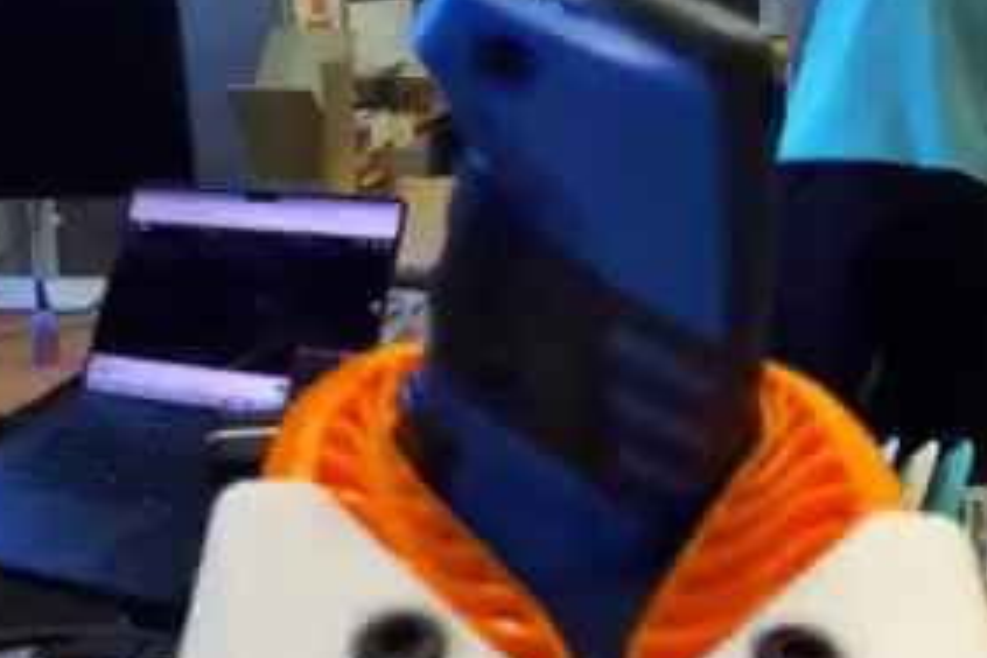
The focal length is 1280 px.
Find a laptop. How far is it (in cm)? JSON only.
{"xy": [250, 288], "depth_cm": 109.3}
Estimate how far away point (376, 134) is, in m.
2.673
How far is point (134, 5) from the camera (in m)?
1.652
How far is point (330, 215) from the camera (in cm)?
106.5
